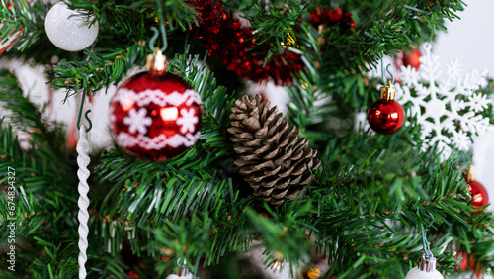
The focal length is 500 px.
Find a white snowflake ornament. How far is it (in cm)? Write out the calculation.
Pixel: (444, 103)
Opposite edges: (422, 47), (469, 145)
Size in pixels = √((469 − 422)² + (145 − 47)²) = 109 px
True size ≈ 9.6 cm
Distance from the camera = focal length × true size ÷ size in pixels = 500 × 9.6 ÷ 109 = 44.0 cm
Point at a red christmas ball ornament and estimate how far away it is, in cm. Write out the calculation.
Pixel: (155, 113)
Opposite edges: (153, 160), (158, 49)
Size in pixels = √((158 − 153)² + (160 − 49)²) = 111 px
True size ≈ 6.7 cm
Distance from the camera = focal length × true size ÷ size in pixels = 500 × 6.7 ÷ 111 = 30.2 cm
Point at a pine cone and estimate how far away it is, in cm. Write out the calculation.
Pixel: (271, 151)
Opposite edges: (240, 100), (295, 195)
Size in pixels = √((295 − 240)² + (195 − 100)²) = 110 px
True size ≈ 7.8 cm
Distance from the camera = focal length × true size ÷ size in pixels = 500 × 7.8 ÷ 110 = 35.5 cm
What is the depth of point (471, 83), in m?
0.441
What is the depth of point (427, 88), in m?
0.459
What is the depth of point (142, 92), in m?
0.305
